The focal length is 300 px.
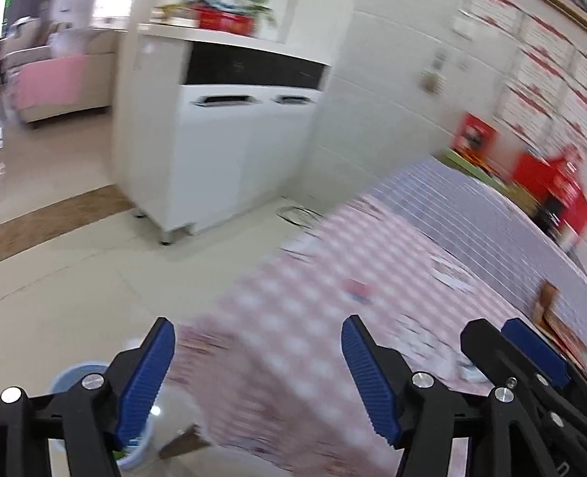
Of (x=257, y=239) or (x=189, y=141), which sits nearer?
(x=189, y=141)

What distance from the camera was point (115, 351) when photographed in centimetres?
77.3

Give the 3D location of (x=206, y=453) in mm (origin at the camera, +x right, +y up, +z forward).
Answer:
(-219, -588, 649)

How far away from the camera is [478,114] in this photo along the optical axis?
111.1cm

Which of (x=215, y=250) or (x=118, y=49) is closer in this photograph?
(x=215, y=250)

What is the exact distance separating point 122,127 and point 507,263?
147.7 centimetres

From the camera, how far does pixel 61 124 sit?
182.9 centimetres

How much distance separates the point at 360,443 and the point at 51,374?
92.3 centimetres

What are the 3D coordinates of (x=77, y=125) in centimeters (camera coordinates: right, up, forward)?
(-172.8, 94.6, 188.0)

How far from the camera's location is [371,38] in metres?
1.242

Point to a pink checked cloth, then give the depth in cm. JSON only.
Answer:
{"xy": [306, 314], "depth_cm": 22.4}

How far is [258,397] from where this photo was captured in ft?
0.627

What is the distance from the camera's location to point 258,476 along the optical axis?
641mm

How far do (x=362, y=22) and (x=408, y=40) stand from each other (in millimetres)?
253

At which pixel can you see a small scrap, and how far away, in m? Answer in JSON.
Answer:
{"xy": [360, 291], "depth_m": 0.268}

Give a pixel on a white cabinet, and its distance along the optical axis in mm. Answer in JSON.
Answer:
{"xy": [217, 147], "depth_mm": 1110}

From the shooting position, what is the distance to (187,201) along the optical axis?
45.54 inches

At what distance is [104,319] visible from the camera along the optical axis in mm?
843

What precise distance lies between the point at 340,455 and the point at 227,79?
1.071 metres

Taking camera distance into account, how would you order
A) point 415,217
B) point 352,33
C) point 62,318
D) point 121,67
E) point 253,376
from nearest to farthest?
point 253,376 → point 415,217 → point 62,318 → point 121,67 → point 352,33
